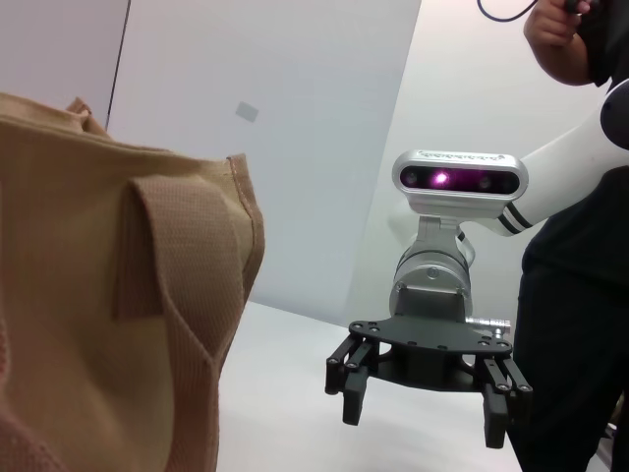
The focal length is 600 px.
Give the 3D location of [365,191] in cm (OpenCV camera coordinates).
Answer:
(8.2, -6.8, 86.1)

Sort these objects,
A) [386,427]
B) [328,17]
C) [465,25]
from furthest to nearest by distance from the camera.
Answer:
1. [465,25]
2. [328,17]
3. [386,427]

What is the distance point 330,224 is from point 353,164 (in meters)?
0.093

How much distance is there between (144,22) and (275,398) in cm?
59.0

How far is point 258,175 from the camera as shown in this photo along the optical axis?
0.878 m

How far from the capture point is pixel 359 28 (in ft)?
2.709

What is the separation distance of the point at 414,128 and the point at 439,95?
0.108 meters

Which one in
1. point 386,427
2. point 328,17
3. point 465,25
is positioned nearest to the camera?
point 386,427

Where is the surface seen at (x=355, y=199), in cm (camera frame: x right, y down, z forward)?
(6.8, -5.7, 86.4)

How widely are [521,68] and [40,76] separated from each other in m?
1.263

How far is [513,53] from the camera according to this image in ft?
5.230

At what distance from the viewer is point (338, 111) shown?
33.40 inches

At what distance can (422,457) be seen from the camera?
1.611 ft

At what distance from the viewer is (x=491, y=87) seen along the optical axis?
161.4 centimetres

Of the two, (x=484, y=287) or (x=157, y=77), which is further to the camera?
(x=484, y=287)

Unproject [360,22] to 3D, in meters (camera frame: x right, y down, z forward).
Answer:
(0.071, -0.296, 0.824)

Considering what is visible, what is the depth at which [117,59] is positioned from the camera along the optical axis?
879mm

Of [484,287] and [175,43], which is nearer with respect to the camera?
[175,43]

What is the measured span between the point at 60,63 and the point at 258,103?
26.3 centimetres

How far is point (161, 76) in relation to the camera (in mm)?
873

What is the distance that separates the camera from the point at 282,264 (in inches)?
35.06

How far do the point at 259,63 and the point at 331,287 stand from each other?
0.339 metres

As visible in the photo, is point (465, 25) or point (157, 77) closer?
point (157, 77)
